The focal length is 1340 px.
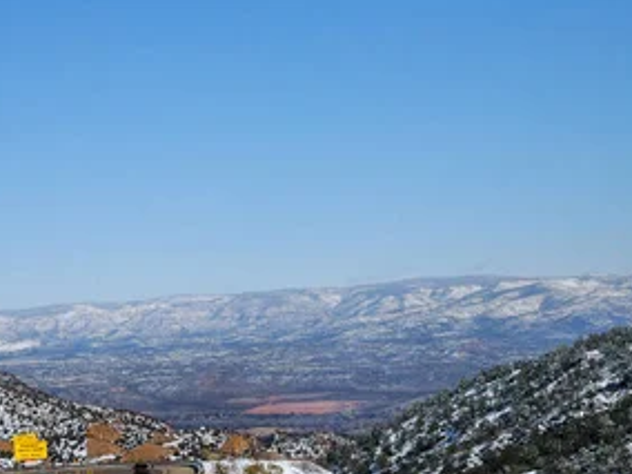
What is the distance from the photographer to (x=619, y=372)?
66442 millimetres

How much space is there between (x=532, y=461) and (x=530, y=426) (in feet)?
26.3

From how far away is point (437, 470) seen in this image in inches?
2536

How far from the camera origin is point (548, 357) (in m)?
80.2

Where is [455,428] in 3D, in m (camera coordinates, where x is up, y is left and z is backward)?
(-10.45, -7.58, -73.30)

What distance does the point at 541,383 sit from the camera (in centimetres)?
7278

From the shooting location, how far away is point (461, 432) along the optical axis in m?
71.2

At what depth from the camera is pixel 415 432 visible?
77.6m

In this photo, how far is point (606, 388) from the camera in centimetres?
6431

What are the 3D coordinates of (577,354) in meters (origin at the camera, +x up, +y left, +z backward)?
(-6.66, -14.73, -76.20)

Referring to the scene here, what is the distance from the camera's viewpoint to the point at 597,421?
185ft

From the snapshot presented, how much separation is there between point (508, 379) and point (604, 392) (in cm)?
1626

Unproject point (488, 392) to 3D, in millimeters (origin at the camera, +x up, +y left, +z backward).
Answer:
(-9123, -10083, -78781)

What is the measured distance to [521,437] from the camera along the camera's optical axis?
204ft
